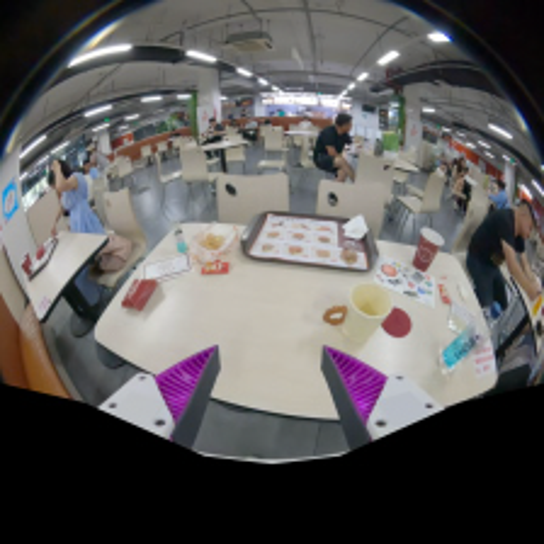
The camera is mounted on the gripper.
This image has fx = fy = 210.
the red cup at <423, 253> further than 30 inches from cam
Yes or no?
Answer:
no
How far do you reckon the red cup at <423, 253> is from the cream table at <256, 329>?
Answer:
21.7 inches
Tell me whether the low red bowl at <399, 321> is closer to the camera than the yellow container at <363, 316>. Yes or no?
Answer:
no
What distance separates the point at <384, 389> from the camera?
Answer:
3.1 inches
